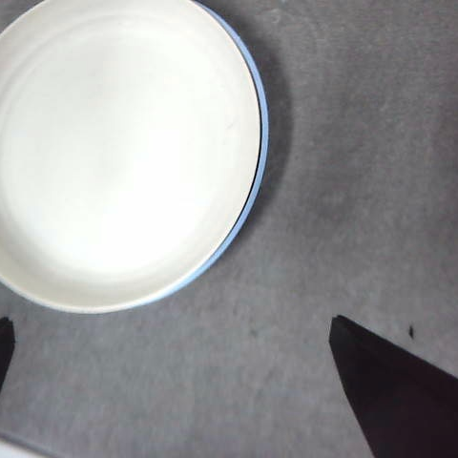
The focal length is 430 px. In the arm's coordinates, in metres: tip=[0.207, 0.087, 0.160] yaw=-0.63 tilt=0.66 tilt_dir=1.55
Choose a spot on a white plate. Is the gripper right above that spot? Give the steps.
White plate: at (105, 164)
Spot straight below the gripper: (270, 315)
Error right in the picture ≈ -0.107 m
Error up in the picture ≈ 0.099 m
Picture right, in the arm's axes = (cos(yaw), sin(yaw)) = (cos(-0.63), sin(-0.63)) = (0.808, -0.589)
Picture up, in the arm's axes = (-sin(yaw), cos(yaw)) = (0.589, 0.808)
Move = error right × picture right + error up × picture up = -0.107 × (0.808, -0.589) + 0.099 × (0.589, 0.808) = (-0.028, 0.143) m
New position = tip + move = (0.207, 0.087) + (-0.028, 0.143) = (0.179, 0.230) m
Length of the move = √((-0.028)² + 0.143²) = 0.146 m
Lined up (within 0.02 m)? 0.146 ≥ 0.02, so no
